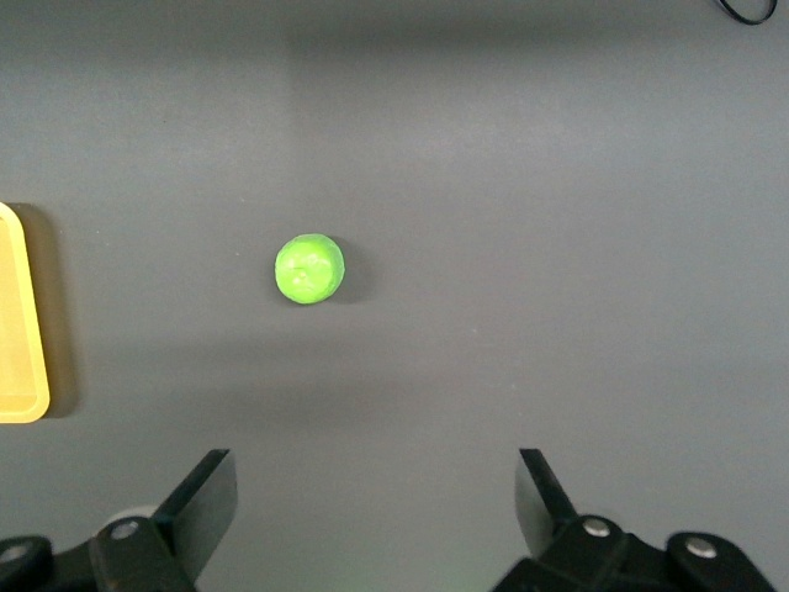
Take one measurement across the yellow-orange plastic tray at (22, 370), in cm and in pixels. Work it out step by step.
Real size ≈ 21.4 cm
Opposite edges: (24, 243), (24, 422)
Size in the image = 422 - 243 = 179 px
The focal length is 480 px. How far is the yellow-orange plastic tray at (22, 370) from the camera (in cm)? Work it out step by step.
Distance from the camera = focal length × real size / size in the image = 480 × 21.4 / 179 = 57.4 cm
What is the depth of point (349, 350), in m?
0.574
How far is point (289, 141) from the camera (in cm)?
52.7
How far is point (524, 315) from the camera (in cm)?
56.4
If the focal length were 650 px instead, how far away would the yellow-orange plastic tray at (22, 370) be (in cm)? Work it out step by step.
Distance from the camera = focal length × real size / size in the image = 650 × 21.4 / 179 = 77.7 cm
